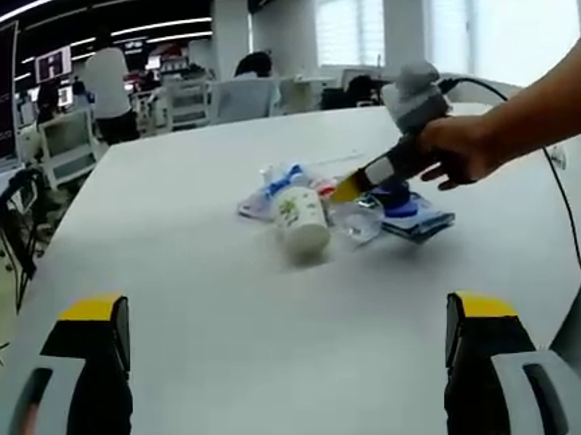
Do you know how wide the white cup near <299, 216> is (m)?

My estimate is 0.057 metres.

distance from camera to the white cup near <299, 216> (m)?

Depth: 0.338 metres.

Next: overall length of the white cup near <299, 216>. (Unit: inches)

I make the white cup near <299, 216> about 3.7 inches.

